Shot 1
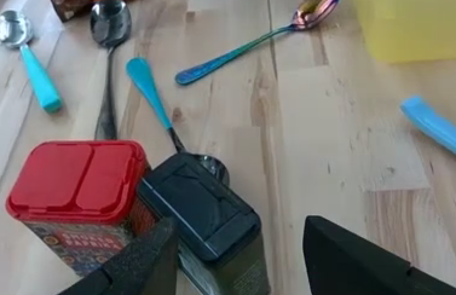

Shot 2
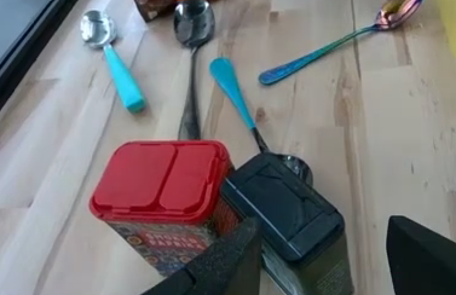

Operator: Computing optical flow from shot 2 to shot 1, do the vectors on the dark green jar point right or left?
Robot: left
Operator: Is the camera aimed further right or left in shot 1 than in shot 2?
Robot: right
